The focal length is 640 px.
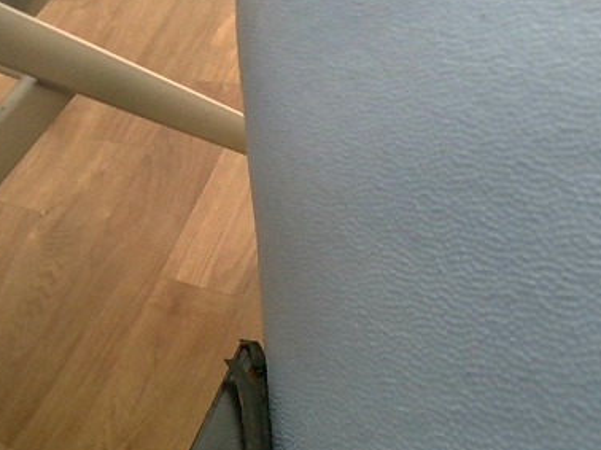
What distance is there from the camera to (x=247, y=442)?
6.9 cm

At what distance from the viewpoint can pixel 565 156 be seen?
0.197 feet

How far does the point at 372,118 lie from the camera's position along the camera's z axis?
0.224ft

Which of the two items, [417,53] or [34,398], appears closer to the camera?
[417,53]

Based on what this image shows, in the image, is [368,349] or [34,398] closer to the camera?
[368,349]

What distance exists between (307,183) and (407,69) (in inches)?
0.64

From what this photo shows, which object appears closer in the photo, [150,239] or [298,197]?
[298,197]

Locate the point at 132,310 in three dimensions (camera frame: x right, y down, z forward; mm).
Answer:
(-234, 120, 864)

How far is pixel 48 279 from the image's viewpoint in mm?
931

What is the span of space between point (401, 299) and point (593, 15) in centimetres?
3.1

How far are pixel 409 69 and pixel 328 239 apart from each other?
0.064 feet

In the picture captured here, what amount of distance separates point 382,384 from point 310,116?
0.099ft

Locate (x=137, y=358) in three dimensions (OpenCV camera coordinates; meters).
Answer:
(-0.216, 0.177, 0.822)

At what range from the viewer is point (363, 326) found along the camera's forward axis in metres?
0.067

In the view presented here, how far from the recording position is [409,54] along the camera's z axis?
67 mm

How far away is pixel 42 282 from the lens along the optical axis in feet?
3.052

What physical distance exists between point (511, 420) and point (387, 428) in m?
0.012

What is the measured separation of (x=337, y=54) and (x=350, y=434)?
4.1 centimetres

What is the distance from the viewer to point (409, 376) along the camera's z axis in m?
0.064

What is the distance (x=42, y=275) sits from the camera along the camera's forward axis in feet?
3.080

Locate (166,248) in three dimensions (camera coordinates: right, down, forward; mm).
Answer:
(-196, 35, 910)
